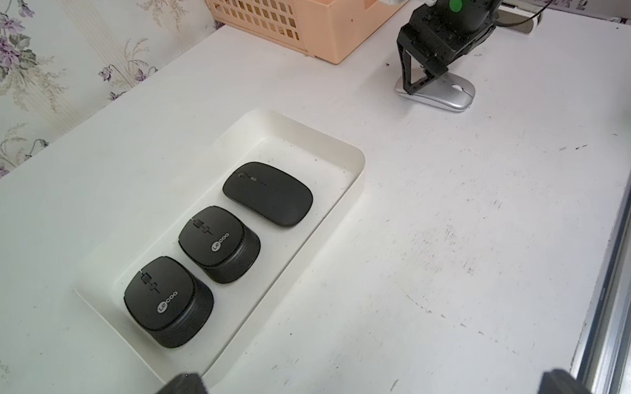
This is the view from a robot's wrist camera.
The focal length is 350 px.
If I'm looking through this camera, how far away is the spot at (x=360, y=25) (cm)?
Looks like 54.5 cm.
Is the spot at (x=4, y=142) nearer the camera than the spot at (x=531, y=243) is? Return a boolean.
False
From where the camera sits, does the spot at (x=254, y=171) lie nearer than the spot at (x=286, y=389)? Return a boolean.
False
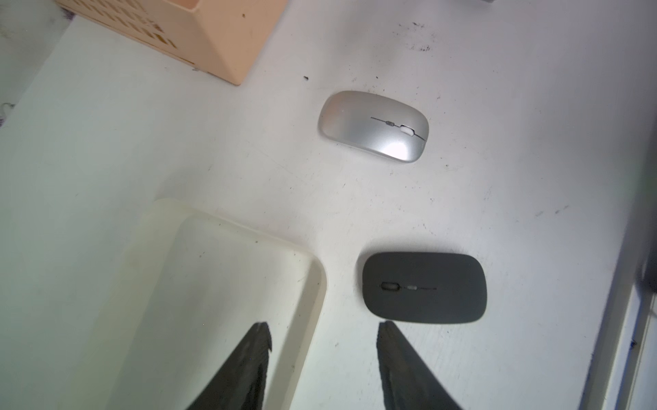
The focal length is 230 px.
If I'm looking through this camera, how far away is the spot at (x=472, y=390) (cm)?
Looks like 20.4 cm.
